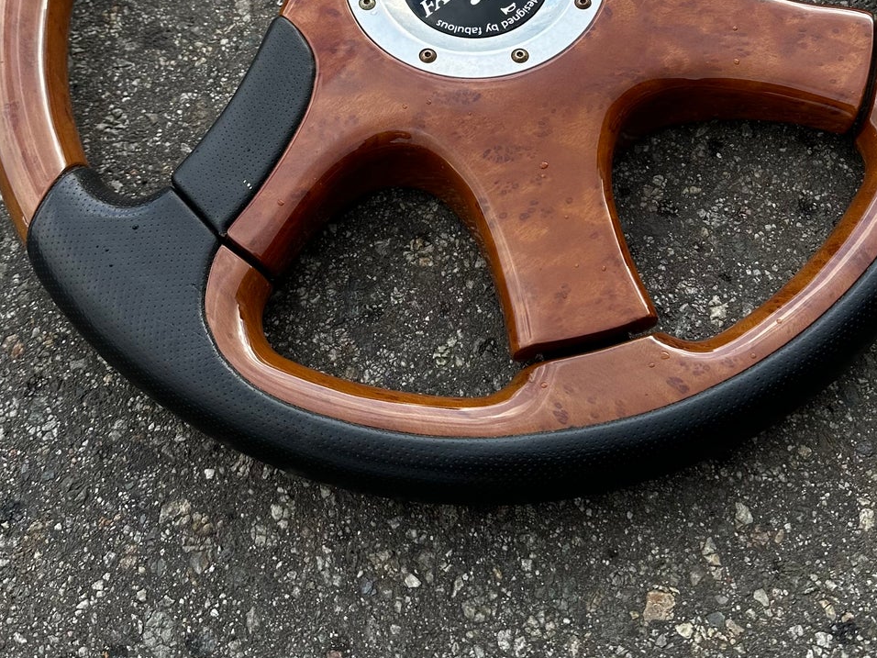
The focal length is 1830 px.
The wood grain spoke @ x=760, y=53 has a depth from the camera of 68.7 cm.
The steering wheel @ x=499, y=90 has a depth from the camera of 68.0 cm.
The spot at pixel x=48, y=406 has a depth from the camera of 71.0 cm.
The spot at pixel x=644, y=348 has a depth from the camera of 63.1 cm.
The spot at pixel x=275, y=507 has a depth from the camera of 68.1 cm.
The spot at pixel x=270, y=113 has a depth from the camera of 68.1 cm.
